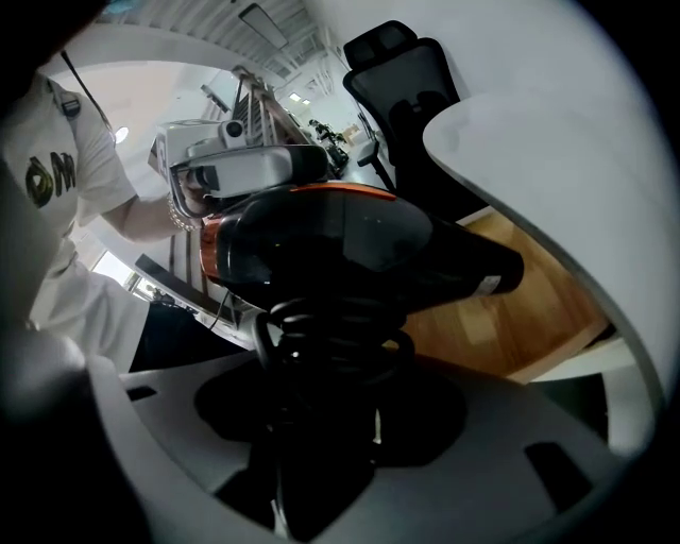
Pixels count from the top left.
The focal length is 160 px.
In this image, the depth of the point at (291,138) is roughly 76.6 in.
